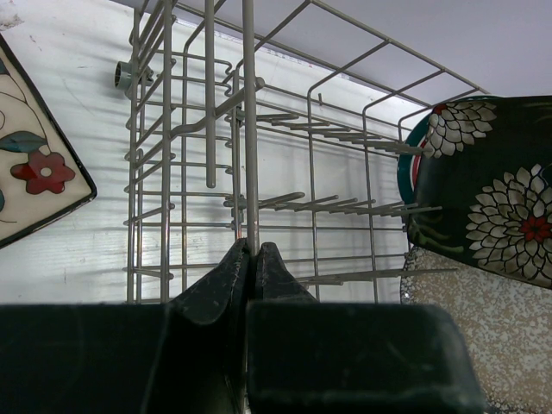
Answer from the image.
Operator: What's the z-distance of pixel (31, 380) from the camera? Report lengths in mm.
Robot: ~30 millimetres
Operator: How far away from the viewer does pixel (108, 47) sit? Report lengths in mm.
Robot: ~343 millimetres
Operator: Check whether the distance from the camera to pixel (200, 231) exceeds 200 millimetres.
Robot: yes
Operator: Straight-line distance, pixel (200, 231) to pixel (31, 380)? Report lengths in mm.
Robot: ~344 millimetres
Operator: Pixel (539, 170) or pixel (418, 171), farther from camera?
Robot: pixel (418, 171)
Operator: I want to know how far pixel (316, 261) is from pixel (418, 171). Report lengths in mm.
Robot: ~188 millimetres
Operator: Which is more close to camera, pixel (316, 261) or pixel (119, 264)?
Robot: pixel (119, 264)
